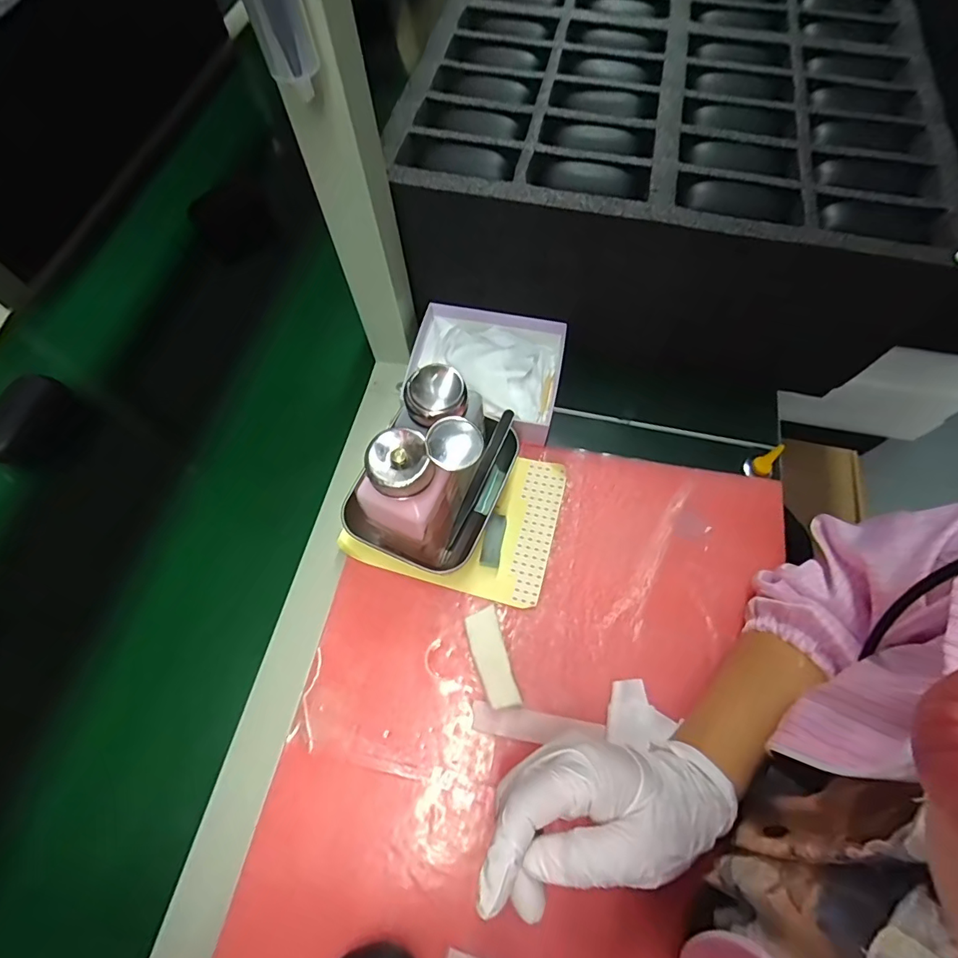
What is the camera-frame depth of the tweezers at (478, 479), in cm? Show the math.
Edge pixels: (513, 413), (450, 546)
Actual size across the view ≈ 11.6 cm
Size in the image = √((513 - 450)² + (546 - 413)²) = 147 px
Focal length ≈ 480 px
Depth = focal length · actual size / size in the image = 480 · 11.6 / 147 = 37.9 cm
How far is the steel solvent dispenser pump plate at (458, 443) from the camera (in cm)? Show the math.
Edge pixels: (425, 443), (484, 443)
Actual size across the view ≈ 3.4 cm
Size in the image = 484 - 425 = 59 px
Depth = focal length · actual size / size in the image = 480 · 3.4 / 59 = 27.7 cm
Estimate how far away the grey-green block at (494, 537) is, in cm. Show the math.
Edge pixels: (497, 512), (487, 567)
Actual size across the view ≈ 4.5 cm
Size in the image = √((497 - 487)² + (567 - 512)²) = 56 px
Depth = focal length · actual size / size in the image = 480 · 4.5 / 56 = 38.6 cm
